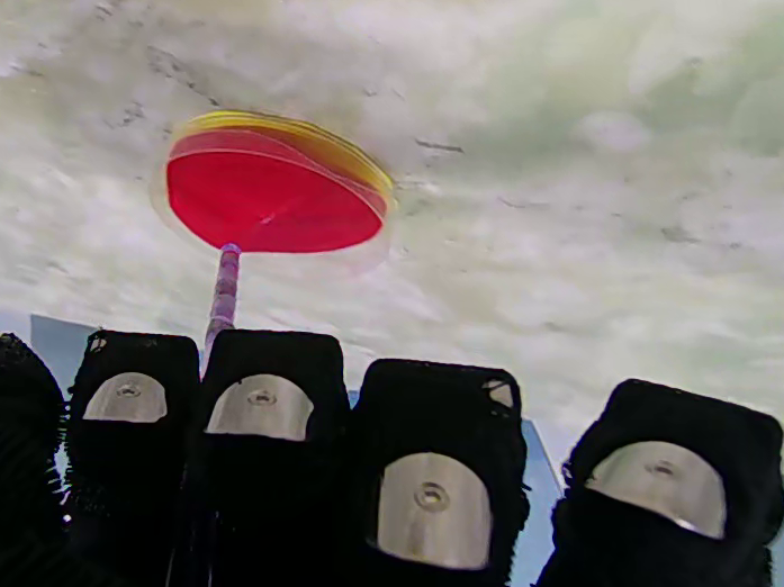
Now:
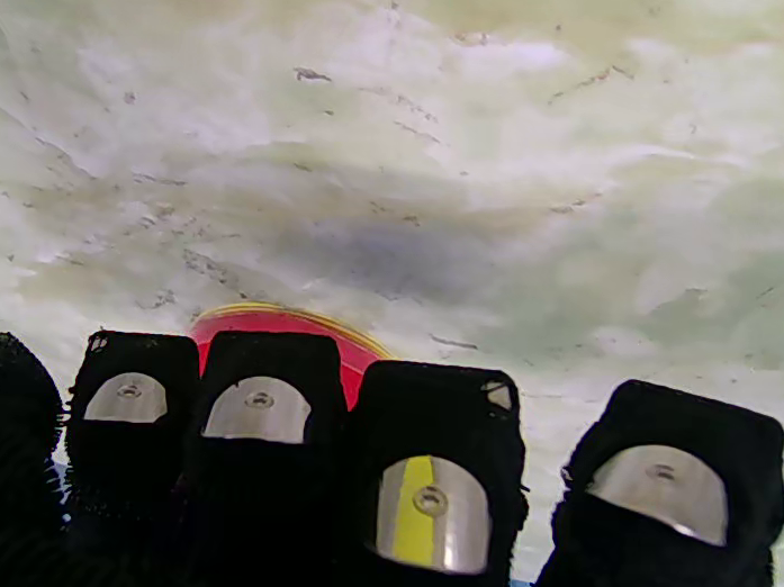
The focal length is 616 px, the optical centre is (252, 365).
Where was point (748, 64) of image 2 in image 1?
out of view
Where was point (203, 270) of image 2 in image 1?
[168, 72]
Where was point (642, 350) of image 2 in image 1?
[636, 141]
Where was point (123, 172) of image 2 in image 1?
out of view
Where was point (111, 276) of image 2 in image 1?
[74, 87]
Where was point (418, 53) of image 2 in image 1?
out of view
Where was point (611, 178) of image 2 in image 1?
out of view
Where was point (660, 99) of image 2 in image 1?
out of view
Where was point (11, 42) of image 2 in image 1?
out of view
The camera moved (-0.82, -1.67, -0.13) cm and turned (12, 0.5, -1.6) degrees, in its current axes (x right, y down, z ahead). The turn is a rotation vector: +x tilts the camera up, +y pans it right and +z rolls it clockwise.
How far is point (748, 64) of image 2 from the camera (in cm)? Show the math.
Match in image 1: out of view, so can't triangulate
Depth ≈ 9.8 cm
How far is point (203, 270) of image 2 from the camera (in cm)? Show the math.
Match in image 1: (168, 72)
Lens distortion: small
Without the rotation = (168, 72) rotated by (-12, -0.5, 1.6) degrees = (175, 215)
Shift in y = 215 - 270 = -55 px
Pixels from centre = 215 - 365 = -150 px
Depth = (focal length · move down - pixels from centre · move ahead) / shift = (616 · (-1.67) - (-150) · (-0.13)) / (-55) = (-1028.72 - 19.5) / (-55) = -1048.22 / (-55) = 19.1 cm
